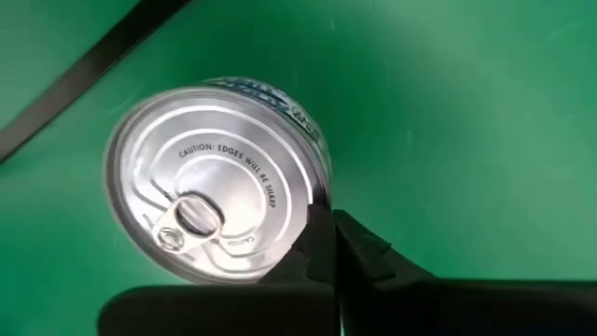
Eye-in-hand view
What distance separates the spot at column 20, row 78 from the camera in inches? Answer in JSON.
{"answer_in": 5.2}
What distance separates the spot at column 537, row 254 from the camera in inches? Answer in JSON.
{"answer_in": 5.3}
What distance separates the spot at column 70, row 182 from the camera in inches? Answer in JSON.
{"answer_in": 6.0}
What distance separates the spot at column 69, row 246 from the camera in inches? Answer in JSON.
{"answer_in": 6.8}
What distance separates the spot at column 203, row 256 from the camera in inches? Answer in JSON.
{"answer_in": 4.6}
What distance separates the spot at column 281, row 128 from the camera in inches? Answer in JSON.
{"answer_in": 4.0}
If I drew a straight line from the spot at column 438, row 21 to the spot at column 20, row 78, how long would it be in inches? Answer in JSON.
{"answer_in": 6.9}
